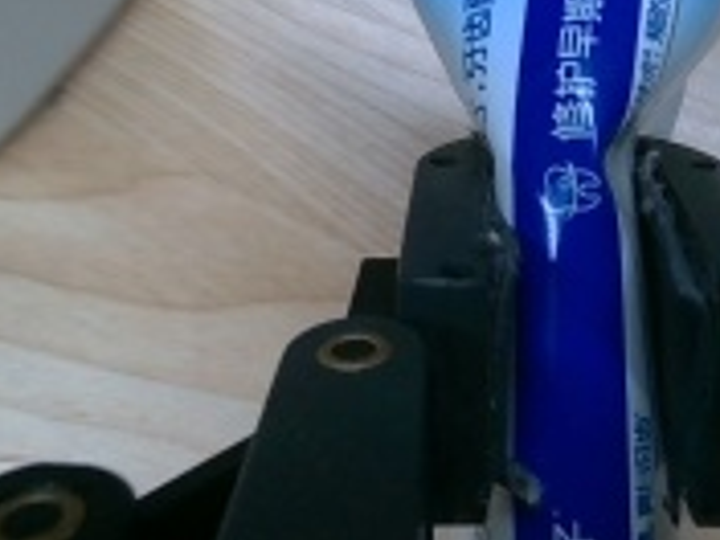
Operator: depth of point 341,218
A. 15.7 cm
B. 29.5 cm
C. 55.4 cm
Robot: A
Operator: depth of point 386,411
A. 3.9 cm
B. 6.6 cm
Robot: B
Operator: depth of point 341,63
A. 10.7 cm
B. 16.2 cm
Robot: B
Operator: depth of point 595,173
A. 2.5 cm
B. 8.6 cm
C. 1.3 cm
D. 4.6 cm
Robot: B
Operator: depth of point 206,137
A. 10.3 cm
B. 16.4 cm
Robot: B
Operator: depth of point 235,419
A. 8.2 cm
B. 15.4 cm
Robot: B
